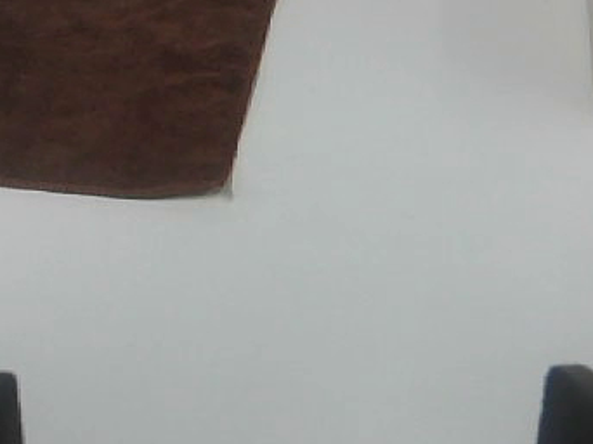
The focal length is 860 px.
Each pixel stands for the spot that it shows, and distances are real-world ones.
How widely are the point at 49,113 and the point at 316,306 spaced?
0.629 ft

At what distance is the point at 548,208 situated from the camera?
43.7 cm

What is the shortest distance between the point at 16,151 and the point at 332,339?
0.659 feet

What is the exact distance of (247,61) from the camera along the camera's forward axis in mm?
501

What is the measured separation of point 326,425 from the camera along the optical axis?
37.0cm

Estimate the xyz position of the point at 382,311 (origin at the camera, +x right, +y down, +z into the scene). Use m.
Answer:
(0.040, 0.041, 0.403)

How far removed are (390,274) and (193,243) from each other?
98 mm

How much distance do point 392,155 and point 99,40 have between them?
190mm

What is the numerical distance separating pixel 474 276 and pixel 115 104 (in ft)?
0.713

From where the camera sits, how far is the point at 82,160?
458mm

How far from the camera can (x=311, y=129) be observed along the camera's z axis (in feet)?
1.545

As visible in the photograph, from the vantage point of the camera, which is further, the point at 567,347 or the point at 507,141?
the point at 507,141

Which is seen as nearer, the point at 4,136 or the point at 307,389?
the point at 307,389

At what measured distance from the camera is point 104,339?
396 millimetres

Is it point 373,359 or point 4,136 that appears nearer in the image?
point 373,359

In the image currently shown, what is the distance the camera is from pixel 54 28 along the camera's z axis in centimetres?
51.9

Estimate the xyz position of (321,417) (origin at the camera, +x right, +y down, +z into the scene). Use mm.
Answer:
(11, 83, 372)

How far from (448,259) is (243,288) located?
0.326 feet

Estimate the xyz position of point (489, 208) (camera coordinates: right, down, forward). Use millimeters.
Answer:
(97, -7, 437)

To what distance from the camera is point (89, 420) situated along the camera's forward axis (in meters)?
0.372

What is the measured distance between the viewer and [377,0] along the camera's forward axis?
1.748 ft
